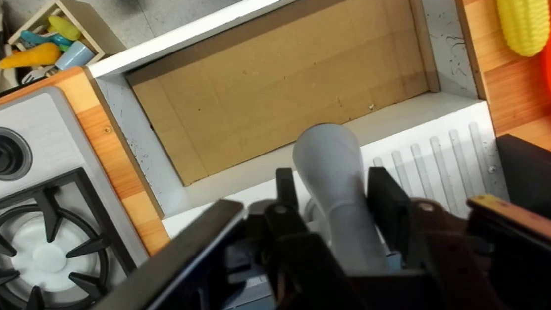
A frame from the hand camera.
Distance of the tap nozzle located at (334, 176) from the lens (inches)? Number only. -> 6.7
Could you estimate how far point (77, 42) is from the camera (inches)? Number only. -> 28.6
Where along the depth axis is point (70, 95), counting from the camera (inches)? Number only. -> 12.7
How far back from the lens is point (58, 232) (inches)? Number only. -> 13.0
